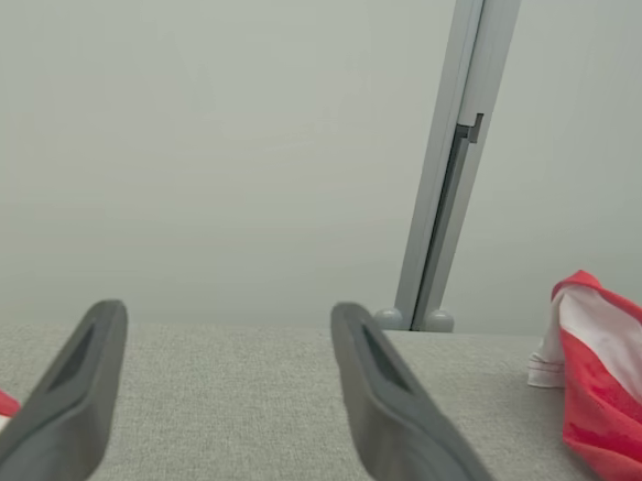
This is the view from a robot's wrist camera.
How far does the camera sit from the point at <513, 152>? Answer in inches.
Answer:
27in
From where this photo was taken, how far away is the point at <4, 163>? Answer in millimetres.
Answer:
600mm
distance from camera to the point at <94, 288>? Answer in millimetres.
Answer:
668mm
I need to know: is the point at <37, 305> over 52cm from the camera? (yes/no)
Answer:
Yes
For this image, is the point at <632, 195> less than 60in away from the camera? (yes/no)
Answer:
Yes
